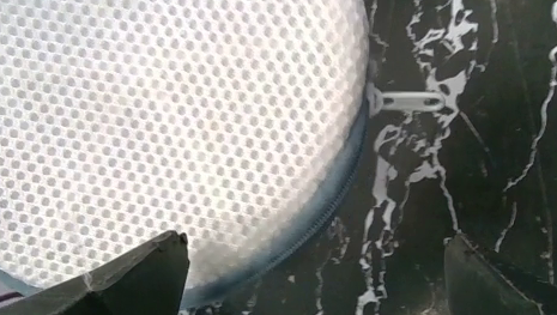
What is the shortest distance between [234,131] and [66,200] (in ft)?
0.194

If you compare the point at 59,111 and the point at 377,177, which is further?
the point at 377,177

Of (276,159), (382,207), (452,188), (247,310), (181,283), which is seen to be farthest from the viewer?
(247,310)

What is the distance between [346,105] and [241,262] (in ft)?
0.197

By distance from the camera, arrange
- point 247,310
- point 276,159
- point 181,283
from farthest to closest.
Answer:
point 247,310 > point 276,159 > point 181,283

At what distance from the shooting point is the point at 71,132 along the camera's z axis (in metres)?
0.177

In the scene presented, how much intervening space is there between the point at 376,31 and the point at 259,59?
0.203m

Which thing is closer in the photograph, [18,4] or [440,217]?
[18,4]

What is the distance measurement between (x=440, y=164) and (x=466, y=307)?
180 millimetres

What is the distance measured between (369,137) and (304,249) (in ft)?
0.308

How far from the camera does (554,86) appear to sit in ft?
0.796

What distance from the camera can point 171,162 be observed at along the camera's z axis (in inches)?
6.75

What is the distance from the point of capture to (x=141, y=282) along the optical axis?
116 millimetres

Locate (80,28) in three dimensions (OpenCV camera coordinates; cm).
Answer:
(-6.2, -4.1, 17.6)

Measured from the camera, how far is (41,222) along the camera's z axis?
17.6cm

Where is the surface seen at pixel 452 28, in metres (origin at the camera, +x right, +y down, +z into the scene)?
(0.102, -0.076, 0.299)

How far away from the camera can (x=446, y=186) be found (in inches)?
11.14

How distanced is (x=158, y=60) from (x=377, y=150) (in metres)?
0.188

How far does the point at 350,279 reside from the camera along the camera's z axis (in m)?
0.327

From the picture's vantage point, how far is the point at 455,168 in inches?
11.00

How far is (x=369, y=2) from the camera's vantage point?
0.357 metres

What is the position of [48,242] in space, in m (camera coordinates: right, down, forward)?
(-0.073, 0.028, 0.174)

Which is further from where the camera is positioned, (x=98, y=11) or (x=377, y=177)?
(x=377, y=177)
